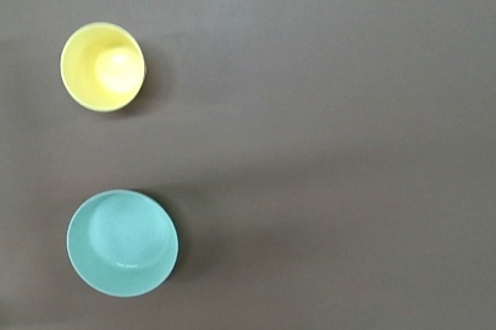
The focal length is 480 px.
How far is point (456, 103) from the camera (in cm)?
49.5
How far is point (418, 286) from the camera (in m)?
0.55
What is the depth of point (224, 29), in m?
0.49
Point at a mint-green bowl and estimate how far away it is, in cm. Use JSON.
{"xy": [121, 238], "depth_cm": 55.2}
